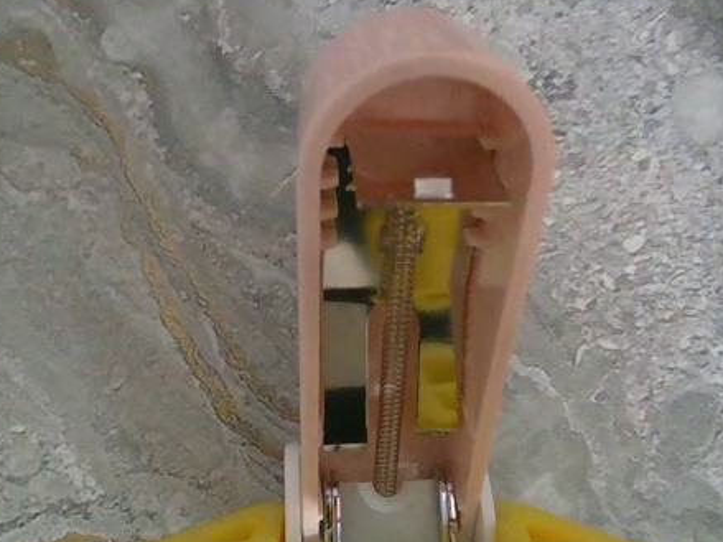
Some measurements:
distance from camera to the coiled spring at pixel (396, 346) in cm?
I'd estimate 7.3 centimeters.
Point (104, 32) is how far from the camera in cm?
10.6 centimeters or so.
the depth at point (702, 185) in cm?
Roughly 11.0 centimeters from the viewpoint.
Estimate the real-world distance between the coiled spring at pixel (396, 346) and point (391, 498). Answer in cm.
I'd say 2.3 centimeters.
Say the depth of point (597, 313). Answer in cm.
Somewhere near 10.8 centimeters.
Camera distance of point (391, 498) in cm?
Point (391, 498) sits about 8.3 centimeters away.
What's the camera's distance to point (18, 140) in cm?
10.5 centimeters from the camera.
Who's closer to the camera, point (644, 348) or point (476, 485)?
Point (476, 485) is in front.
